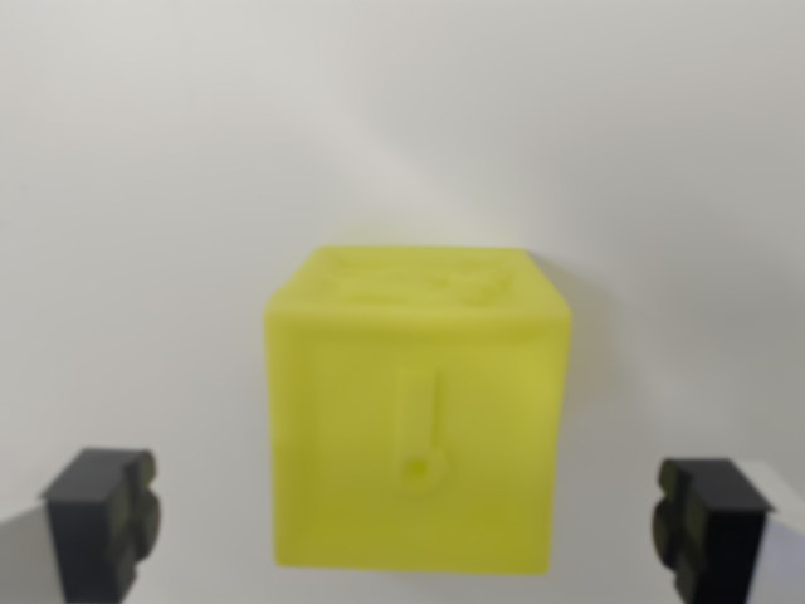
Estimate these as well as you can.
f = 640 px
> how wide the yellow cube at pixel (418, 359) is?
Approx. 56 millimeters
